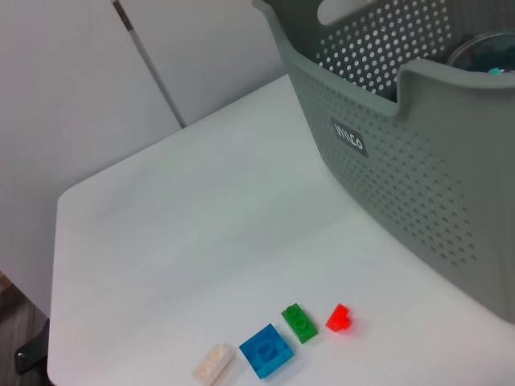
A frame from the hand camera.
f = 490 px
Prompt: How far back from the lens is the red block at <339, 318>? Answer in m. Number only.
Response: 0.369

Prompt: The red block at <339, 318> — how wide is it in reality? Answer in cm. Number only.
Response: 1.6

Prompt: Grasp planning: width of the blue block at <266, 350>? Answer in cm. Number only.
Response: 3.2

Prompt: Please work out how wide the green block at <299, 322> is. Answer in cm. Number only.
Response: 1.6

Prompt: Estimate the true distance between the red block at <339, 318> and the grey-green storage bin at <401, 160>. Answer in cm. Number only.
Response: 13.1

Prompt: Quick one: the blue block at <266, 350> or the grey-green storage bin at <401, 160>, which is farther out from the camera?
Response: blue block

